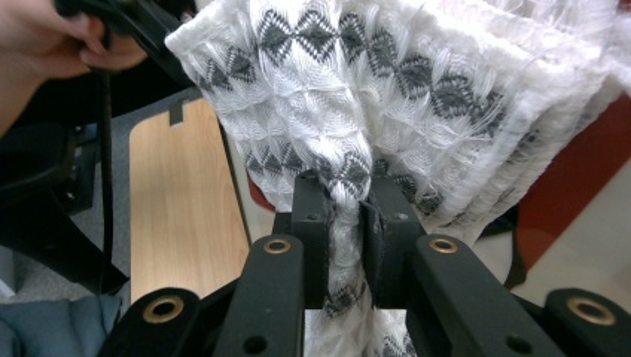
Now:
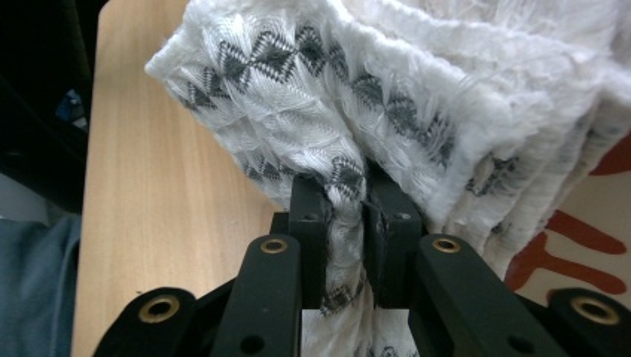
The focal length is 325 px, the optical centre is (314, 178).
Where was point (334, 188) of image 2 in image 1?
moved
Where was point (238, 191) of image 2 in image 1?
hidden
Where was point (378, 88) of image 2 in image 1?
moved
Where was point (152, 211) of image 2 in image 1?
hidden
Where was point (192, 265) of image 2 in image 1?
hidden
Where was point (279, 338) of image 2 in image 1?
on the gripper
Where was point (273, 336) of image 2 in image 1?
on the gripper
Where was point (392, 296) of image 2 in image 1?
on the gripper
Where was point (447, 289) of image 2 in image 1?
on the gripper
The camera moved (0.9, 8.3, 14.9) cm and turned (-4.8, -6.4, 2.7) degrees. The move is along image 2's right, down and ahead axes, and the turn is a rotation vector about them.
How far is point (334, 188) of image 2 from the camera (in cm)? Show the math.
Same point in image 1: it moved, so can't triangulate
Depth: about 8.6 cm
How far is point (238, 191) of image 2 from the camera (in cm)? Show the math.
Same point in image 1: hidden, so can't triangulate
Depth: about 18.8 cm
